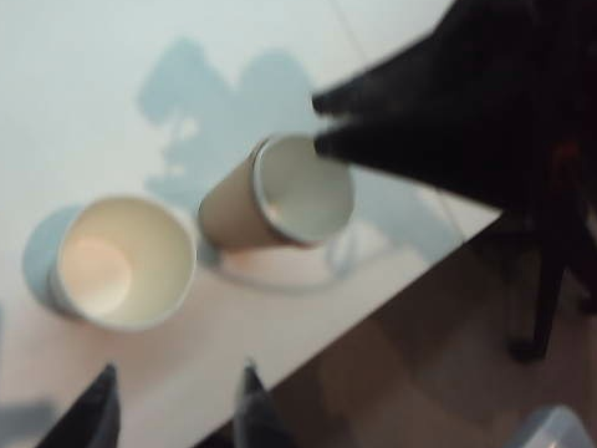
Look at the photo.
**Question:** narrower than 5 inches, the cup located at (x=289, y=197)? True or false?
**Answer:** true

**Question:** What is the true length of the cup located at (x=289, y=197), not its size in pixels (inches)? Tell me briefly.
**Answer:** I'd put the cup located at (x=289, y=197) at 4.1 inches.

